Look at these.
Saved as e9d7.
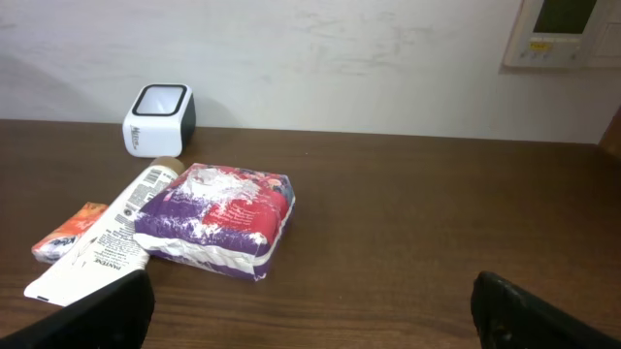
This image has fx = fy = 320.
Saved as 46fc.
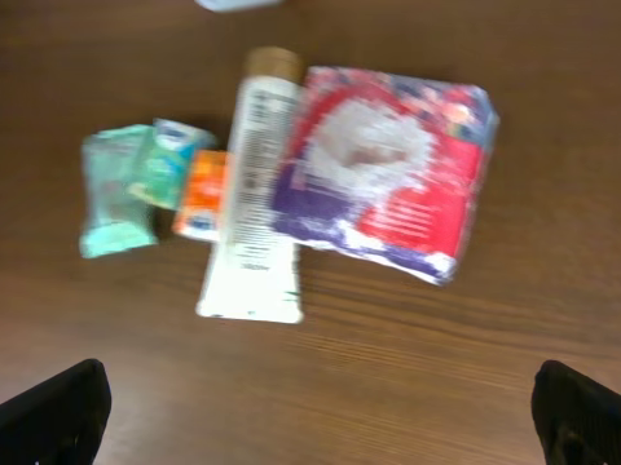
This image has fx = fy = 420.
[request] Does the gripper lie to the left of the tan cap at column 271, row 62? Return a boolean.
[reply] False
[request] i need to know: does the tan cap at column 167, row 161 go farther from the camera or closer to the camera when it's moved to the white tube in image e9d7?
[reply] closer
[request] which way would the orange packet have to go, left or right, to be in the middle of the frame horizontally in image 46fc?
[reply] right
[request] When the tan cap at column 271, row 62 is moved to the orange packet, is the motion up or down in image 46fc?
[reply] down
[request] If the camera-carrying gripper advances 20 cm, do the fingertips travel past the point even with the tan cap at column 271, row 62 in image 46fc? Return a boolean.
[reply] False
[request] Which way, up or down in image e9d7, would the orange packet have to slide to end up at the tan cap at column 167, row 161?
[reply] up
